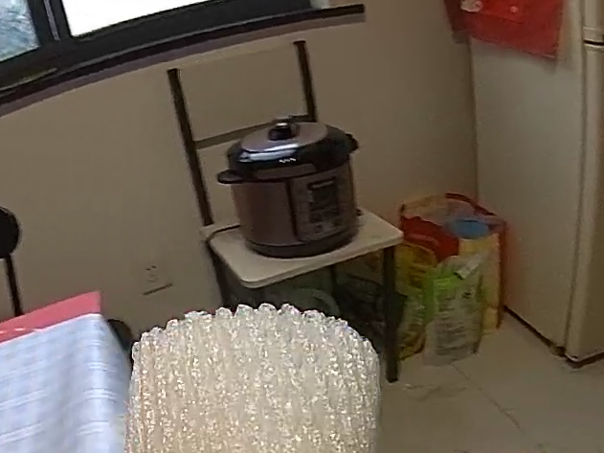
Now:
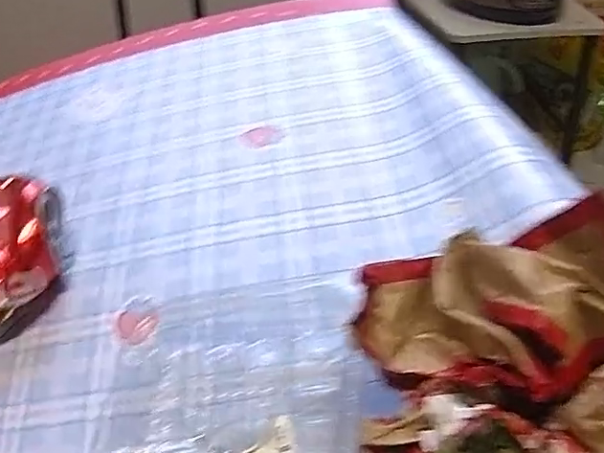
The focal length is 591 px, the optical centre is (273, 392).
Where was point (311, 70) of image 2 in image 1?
[12, 392]
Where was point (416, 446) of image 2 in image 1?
out of view
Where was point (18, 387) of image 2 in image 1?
out of view
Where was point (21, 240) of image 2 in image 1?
out of view
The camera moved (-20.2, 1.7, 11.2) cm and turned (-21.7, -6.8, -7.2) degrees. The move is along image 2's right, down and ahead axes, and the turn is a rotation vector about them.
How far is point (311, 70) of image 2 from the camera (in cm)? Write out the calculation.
Same point in image 1: (12, 392)
Lens distortion: too large to triangulate
Depth by eye ≈ 39.9 cm
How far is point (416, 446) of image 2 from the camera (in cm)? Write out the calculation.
Same point in image 1: out of view, so can't triangulate
Depth by eye ≈ 19.2 cm
